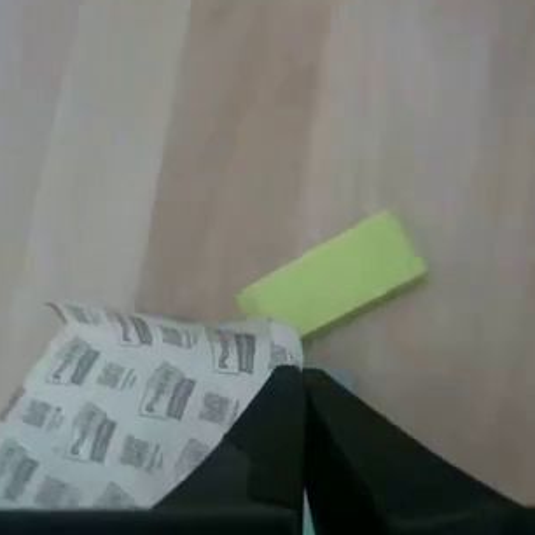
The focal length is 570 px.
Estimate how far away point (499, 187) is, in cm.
13.9
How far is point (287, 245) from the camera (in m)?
0.156
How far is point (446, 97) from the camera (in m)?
0.148
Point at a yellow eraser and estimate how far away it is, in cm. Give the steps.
Position in the image: (341, 277)
Endpoints: (263, 317), (406, 241)
Span in pixels = √((406 − 263)² + (317 − 241)²) = 162 px
Real span ≈ 4.1 cm
Depth = focal length × real span ÷ span in pixels = 570 × 4.1 ÷ 162 = 14.4 cm
